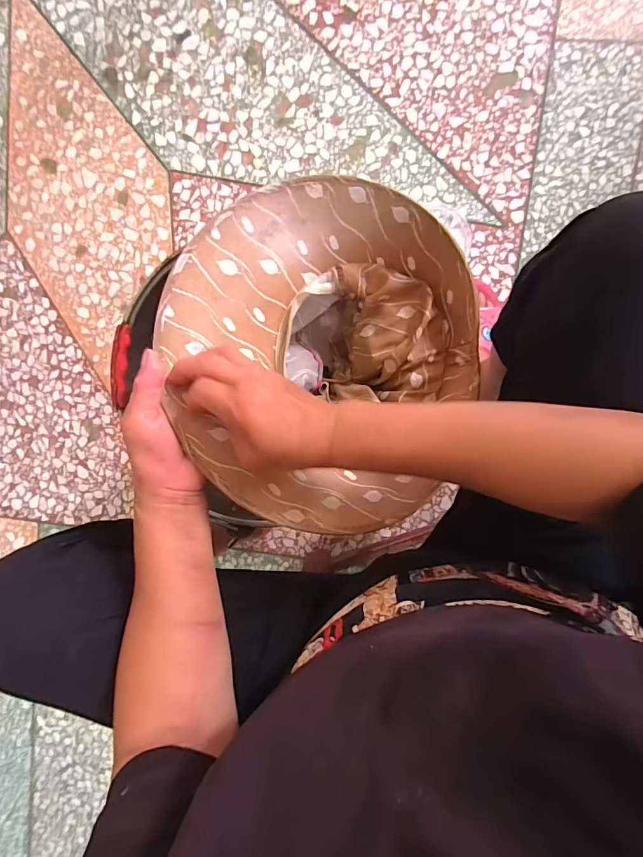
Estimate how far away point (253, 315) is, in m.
0.35
